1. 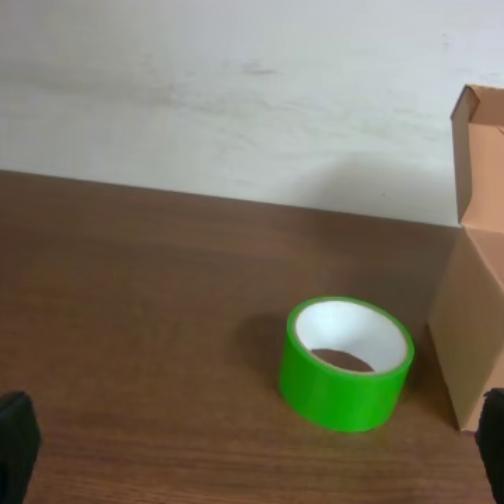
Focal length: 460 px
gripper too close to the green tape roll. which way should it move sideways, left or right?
left

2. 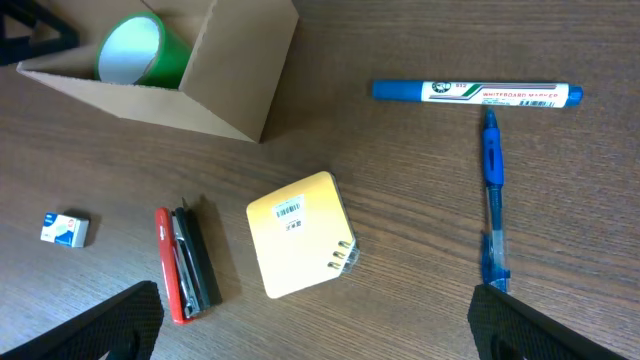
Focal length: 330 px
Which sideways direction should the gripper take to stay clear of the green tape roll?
right

